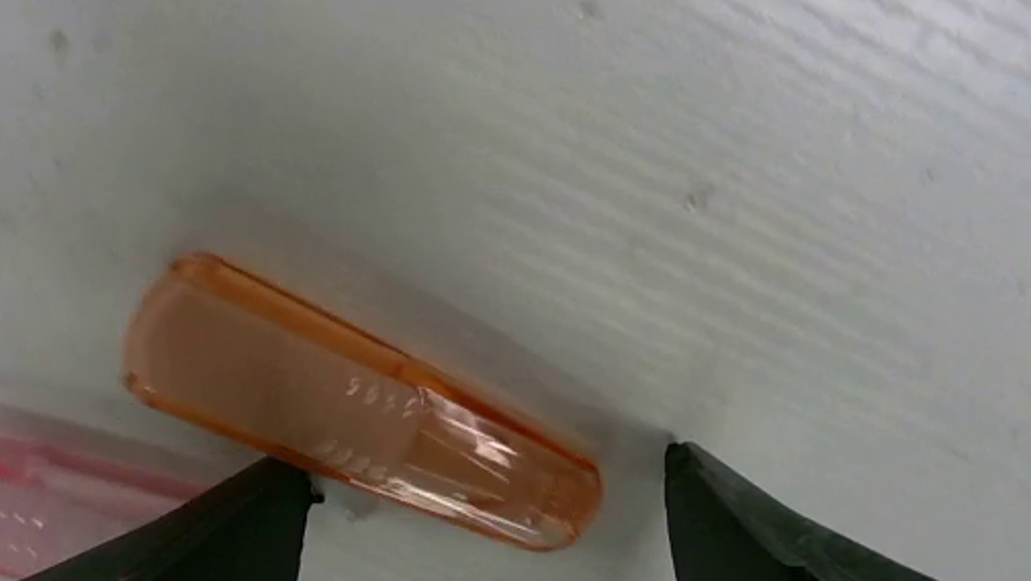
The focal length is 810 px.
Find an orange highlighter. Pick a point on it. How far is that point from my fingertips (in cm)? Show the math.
Where the fingertips would meet: pixel (484, 464), depth ~ 14.9 cm
Orange highlighter: pixel (234, 354), depth ~ 13.5 cm
Ahead = object depth - fingertip depth = 13.5 - 14.9 = -1.4 cm
Right of the fingertips ~ -4.1 cm
Down from the fingertips ~ -2.0 cm
Total distance = sqrt(ahead**2 + right**2 + down**2) = sqrt((-1.4)**2 + (-4.1)**2 + (-2.0)**2) = 4.8 cm
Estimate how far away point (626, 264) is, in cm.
13.8
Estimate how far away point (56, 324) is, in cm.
14.0
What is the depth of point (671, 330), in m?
0.142
